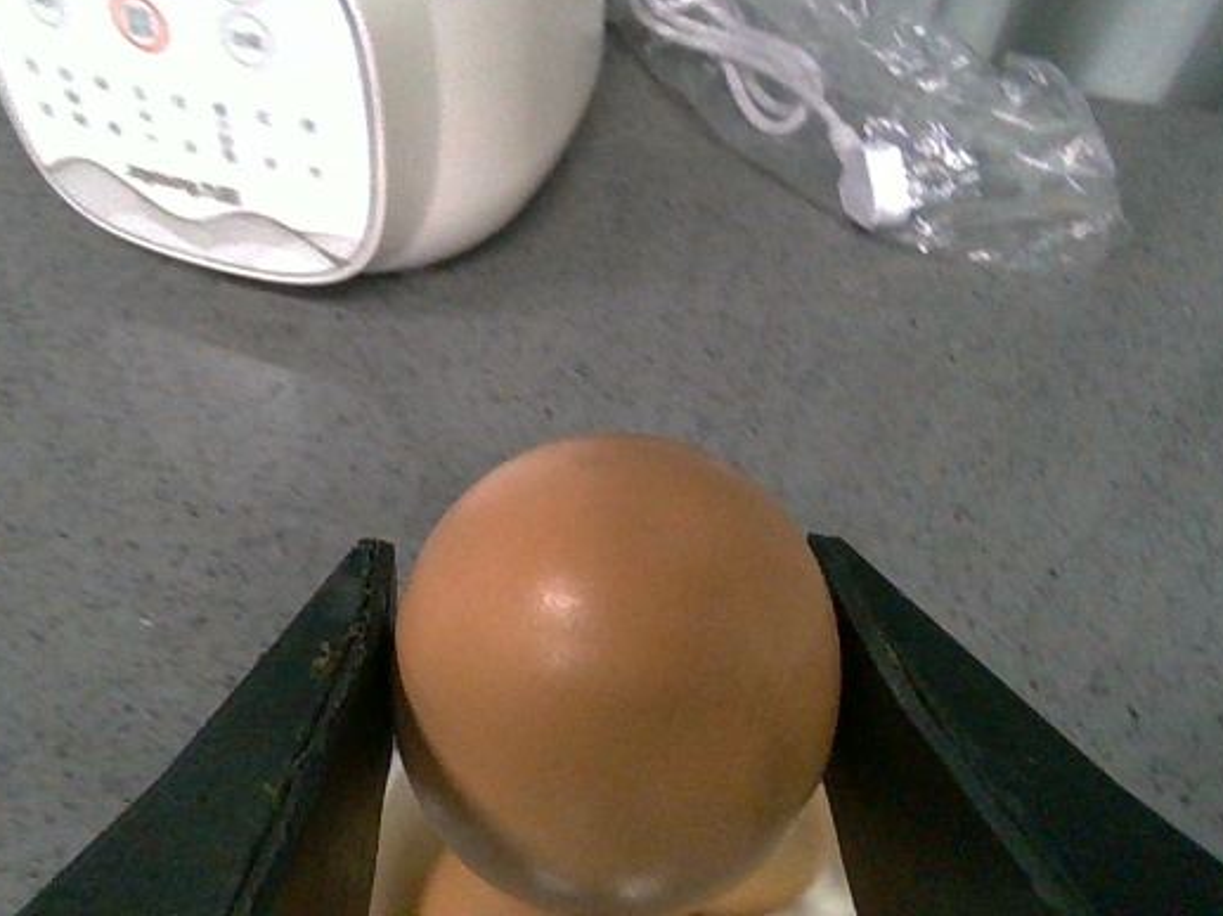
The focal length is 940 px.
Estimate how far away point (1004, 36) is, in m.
0.47
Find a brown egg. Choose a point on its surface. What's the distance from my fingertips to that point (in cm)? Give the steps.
Where the fingertips would meet: pixel (574, 571), depth ≈ 10.0 cm
Brown egg: pixel (618, 644), depth ≈ 7.5 cm
Forward = object depth - fingertip depth = 7.5 - 10.0 = -2.5 cm
Right of the fingertips ≈ 0.2 cm
Down from the fingertips ≈ 0.0 cm
Total distance = √(forward² + right² + down²) = √((-2.5)² + 0.2² + 0.0²) = 2.5 cm
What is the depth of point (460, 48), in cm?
27.1
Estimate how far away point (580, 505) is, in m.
0.08
